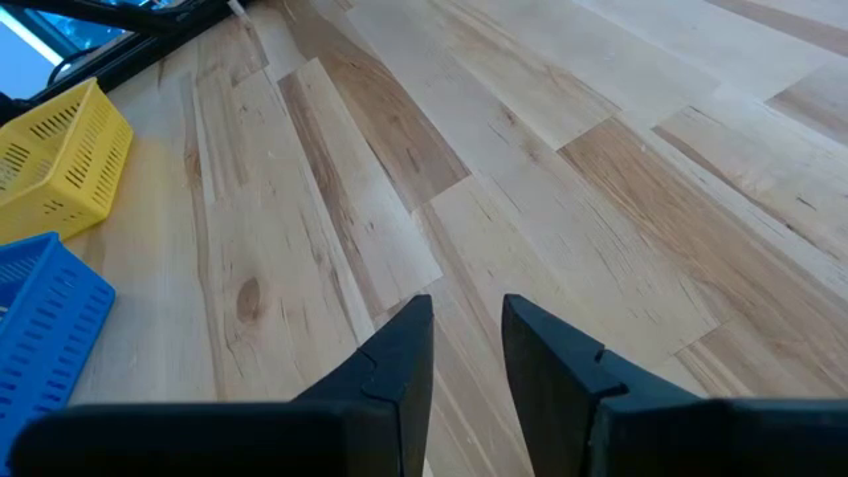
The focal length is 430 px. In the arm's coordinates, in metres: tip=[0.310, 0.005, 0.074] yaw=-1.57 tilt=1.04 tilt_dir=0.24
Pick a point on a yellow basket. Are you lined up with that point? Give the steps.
Yellow basket: at (66, 141)
Going straight down, the gripper lands at: (536, 403)
Offset right in the image ≈ -0.339 m
Offset up in the image ≈ 0.223 m
Image right, in the arm's axes = (cos(yaw), sin(yaw)) = (cos(-1.57), sin(-1.57)) = (0.001, -1.000)
Image up, in the arm's axes = (-sin(yaw), cos(yaw)) = (1.000, 0.001)
Move = offset right × image right + offset up × image up = -0.339 × (0.001, -1.000) + 0.223 × (1.000, 0.001) = (0.223, 0.339) m
New position = tip + move = (0.310, 0.005) + (0.223, 0.339) = (0.533, 0.344) m
Distance to move = √(0.223² + 0.339²) = 0.406 m
Lined up (within 0.02 m)? 0.406 ≥ 0.02, so no
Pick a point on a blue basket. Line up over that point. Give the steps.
Blue basket: at (57, 298)
Going straight down, the gripper lands at: (536, 403)
Offset right in the image ≈ -0.275 m
Offset up in the image ≈ 0.077 m
Image right, in the arm's axes = (cos(yaw), sin(yaw)) = (cos(-1.57), sin(-1.57)) = (0.001, -1.000)
Image up, in the arm's axes = (-sin(yaw), cos(yaw)) = (1.000, 0.001)
Move = offset right × image right + offset up × image up = -0.275 × (0.001, -1.000) + 0.077 × (1.000, 0.001) = (0.077, 0.275) m
New position = tip + move = (0.310, 0.005) + (0.077, 0.275) = (0.387, 0.280) m
Distance to move = √(0.077² + 0.275²) = 0.286 m
Lined up to begin with (within 0.02 m)? 0.286 ≥ 0.02, so no
